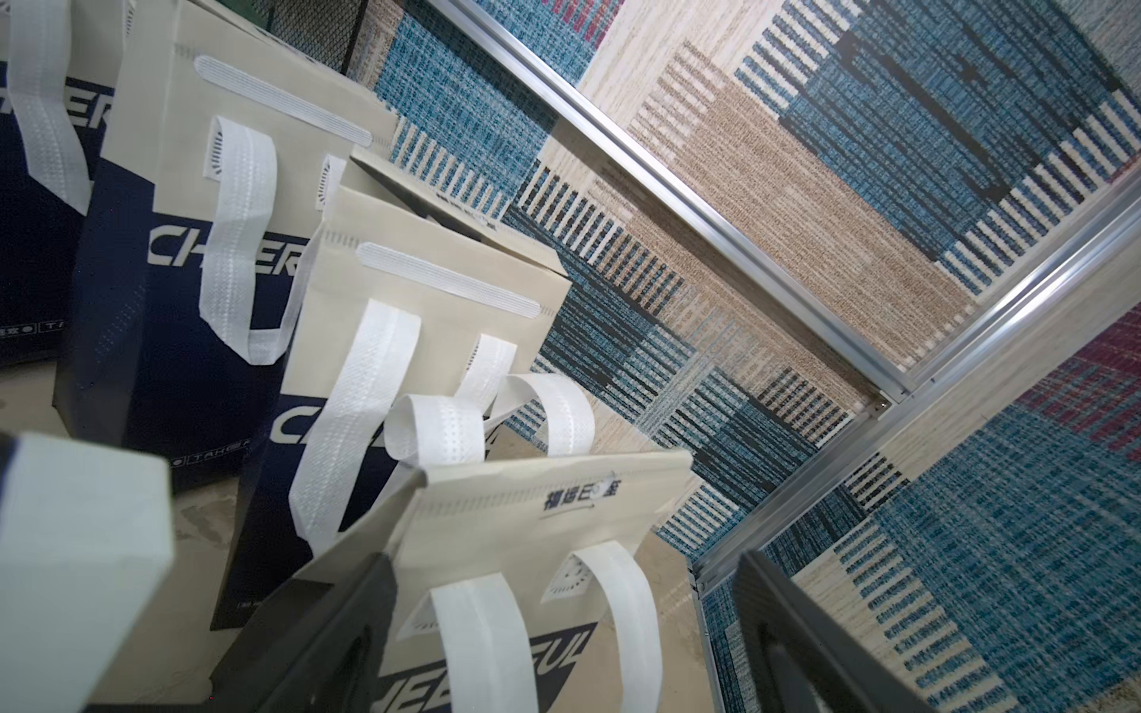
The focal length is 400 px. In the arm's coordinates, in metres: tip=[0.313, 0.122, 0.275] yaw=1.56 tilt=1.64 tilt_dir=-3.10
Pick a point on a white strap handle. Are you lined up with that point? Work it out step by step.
White strap handle: at (477, 610)
Spot straight below the gripper: (461, 699)
Error right in the picture ≈ -0.003 m
Error up in the picture ≈ 0.020 m
Picture right, in the arm's axes = (cos(yaw), sin(yaw)) = (cos(1.56), sin(1.56)) = (0.011, 1.000)
Picture up, in the arm's axes = (-sin(yaw), cos(yaw)) = (-1.000, 0.011)
Move = error right × picture right + error up × picture up = -0.003 × (0.011, 1.000) + 0.020 × (-1.000, 0.011) = (-0.020, -0.003) m
Goal = tip + move = (0.313, 0.122) + (-0.020, -0.003) = (0.293, 0.119) m
Distance to move = √((-0.020)² + (-0.003)²) = 0.02022 m
Lined up (within 0.02 m)? 0.02022 ≥ 0.02, so no
